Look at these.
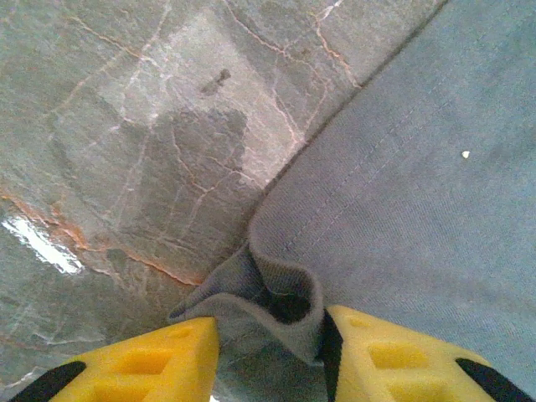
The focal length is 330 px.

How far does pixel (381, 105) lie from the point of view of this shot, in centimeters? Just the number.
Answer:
9.8
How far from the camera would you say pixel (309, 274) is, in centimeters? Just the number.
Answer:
9.2
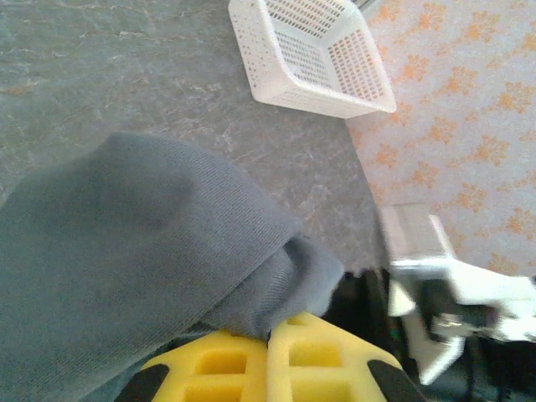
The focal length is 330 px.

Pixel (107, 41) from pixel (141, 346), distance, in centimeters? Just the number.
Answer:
42.6
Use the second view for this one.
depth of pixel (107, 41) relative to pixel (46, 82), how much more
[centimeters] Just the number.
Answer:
6.2
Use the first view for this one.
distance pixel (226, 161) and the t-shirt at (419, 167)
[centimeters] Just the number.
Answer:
6.0
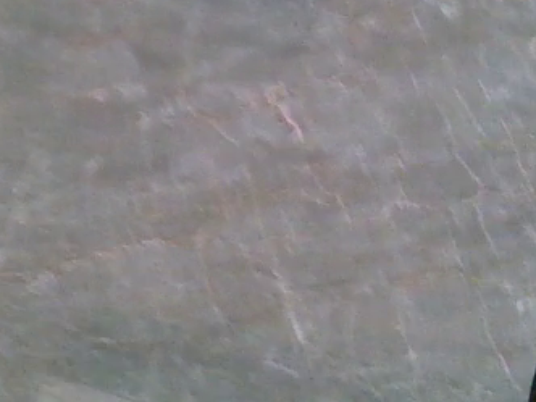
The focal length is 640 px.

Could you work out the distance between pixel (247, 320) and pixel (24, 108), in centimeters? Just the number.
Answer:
9.8
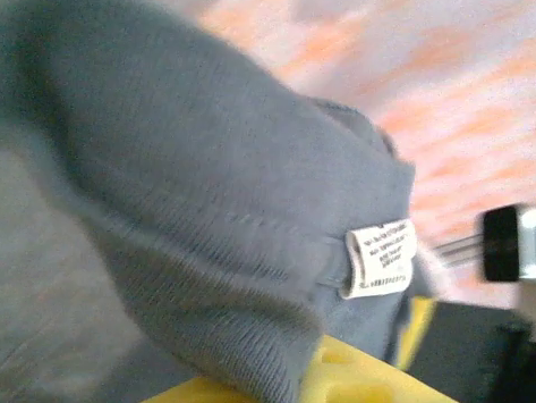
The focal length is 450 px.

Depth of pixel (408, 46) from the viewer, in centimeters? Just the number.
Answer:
36.6
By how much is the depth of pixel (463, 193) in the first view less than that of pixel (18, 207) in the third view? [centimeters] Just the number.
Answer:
6.8
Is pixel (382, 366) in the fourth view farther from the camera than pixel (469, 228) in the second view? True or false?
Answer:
False.
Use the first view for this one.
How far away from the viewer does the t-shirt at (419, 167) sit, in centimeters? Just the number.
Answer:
10.3
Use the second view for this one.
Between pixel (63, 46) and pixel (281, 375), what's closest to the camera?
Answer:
pixel (281, 375)
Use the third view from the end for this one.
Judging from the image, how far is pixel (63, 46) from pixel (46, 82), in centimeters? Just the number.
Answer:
5.5
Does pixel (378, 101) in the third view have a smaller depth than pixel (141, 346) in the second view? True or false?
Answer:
False.
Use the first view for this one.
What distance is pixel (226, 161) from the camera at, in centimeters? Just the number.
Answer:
9.1
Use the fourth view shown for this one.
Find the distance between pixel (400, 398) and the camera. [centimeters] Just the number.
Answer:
6.7
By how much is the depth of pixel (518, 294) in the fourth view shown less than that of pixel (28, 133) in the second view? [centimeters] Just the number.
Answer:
7.6
